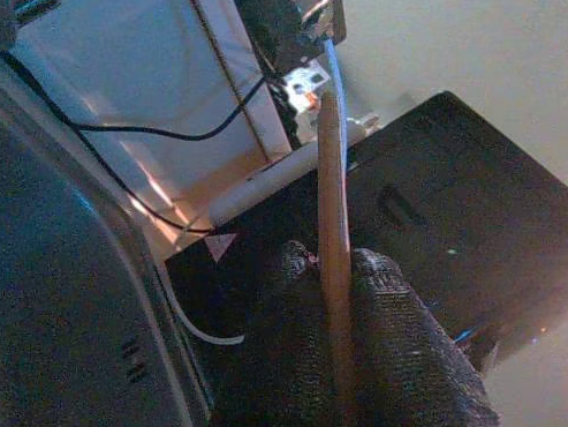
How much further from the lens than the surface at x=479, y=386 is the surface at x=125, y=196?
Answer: 49.8 cm
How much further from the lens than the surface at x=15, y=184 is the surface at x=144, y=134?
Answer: 15.3 cm
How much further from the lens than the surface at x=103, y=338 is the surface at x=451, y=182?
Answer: 10.1 cm
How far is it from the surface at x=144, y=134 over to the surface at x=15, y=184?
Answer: 18.2 cm
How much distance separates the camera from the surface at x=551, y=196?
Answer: 50.2 cm
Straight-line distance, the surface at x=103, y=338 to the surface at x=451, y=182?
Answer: 40.6 cm
